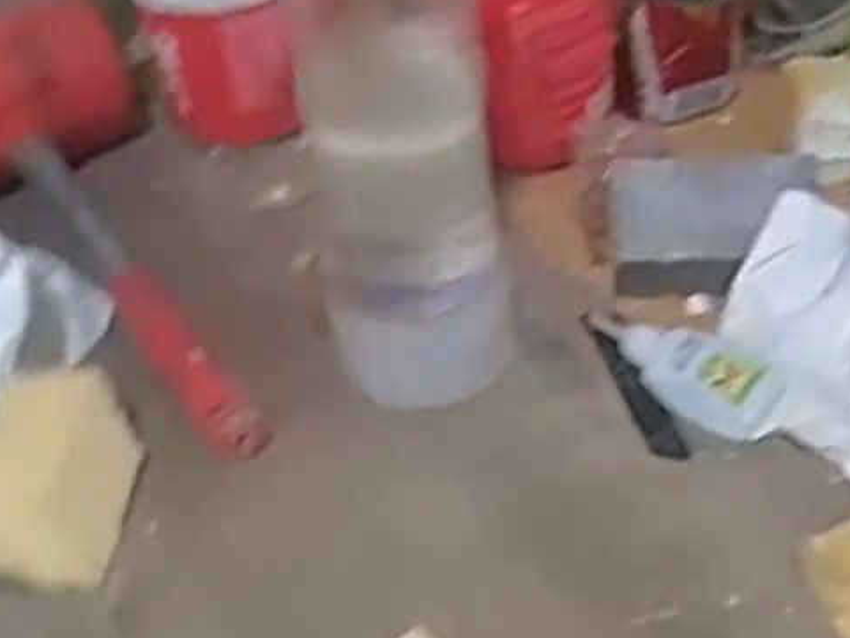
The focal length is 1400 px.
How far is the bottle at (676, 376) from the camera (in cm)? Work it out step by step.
Opposite edges: (593, 323), (768, 436)
Physical size ≈ 9.1 cm
Size in pixels = √((768 − 593)² + (436 − 323)²) = 208 px
Depth = focal length × physical size ÷ size in pixels = 1400 × 9.1 ÷ 208 = 61.2 cm
